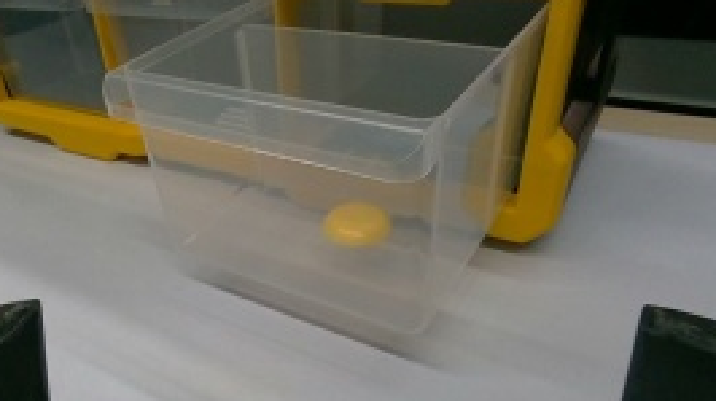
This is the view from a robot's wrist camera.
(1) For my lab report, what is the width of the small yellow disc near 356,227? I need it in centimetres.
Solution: 1.4 centimetres
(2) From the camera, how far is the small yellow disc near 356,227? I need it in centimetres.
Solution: 18.5 centimetres
